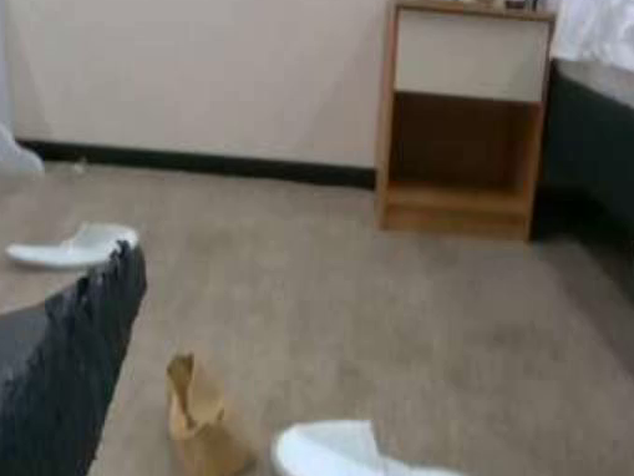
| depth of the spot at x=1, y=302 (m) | 1.2 |
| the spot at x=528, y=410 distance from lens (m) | 1.0 |
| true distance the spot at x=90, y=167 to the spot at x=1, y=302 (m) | 0.8 |
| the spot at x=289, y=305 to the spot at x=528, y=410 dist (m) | 0.5 |
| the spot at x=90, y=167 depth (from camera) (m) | 1.9 |
